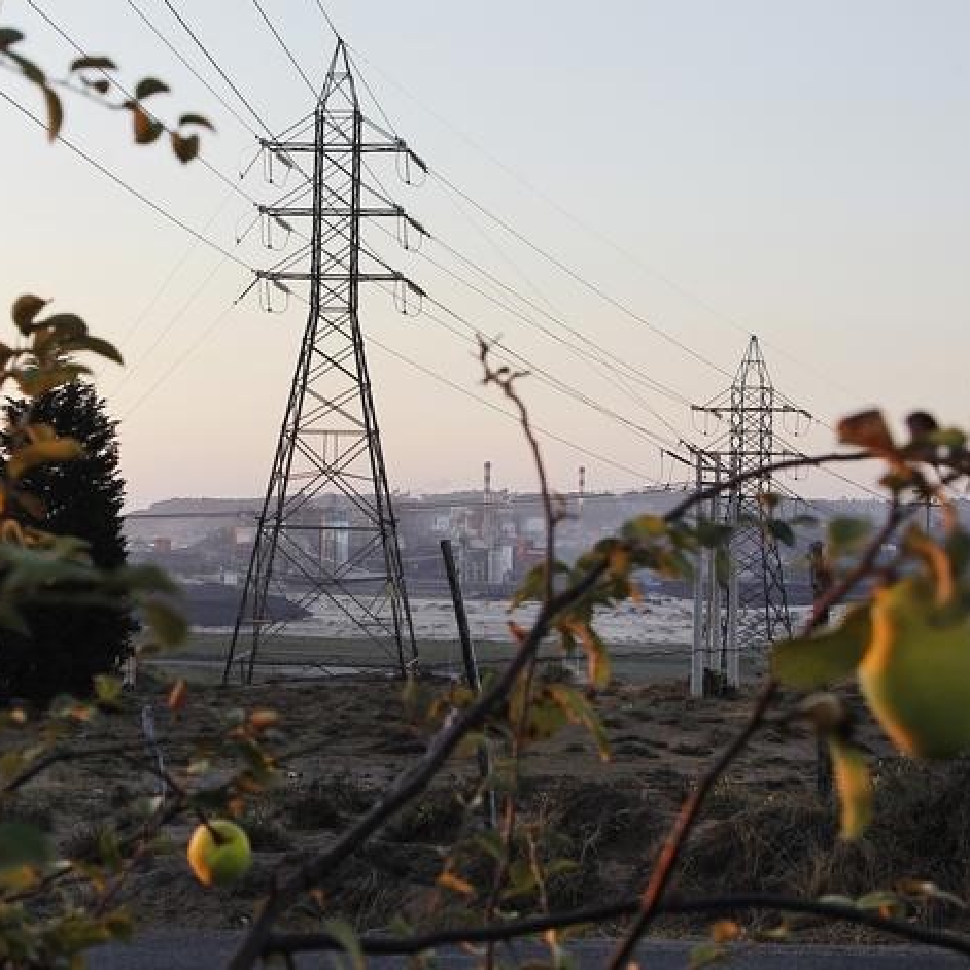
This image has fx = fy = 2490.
Question: I need the actual distance from the yellow leaf @ x=851, y=789 to the small green fruit @ x=931, y=672, not the on-screen one. Answer in cm. Round it.
Answer: 10

Question: Need depth of the small green fruit @ x=931, y=672 from the camera. Answer in cm. Round it.
Answer: 101

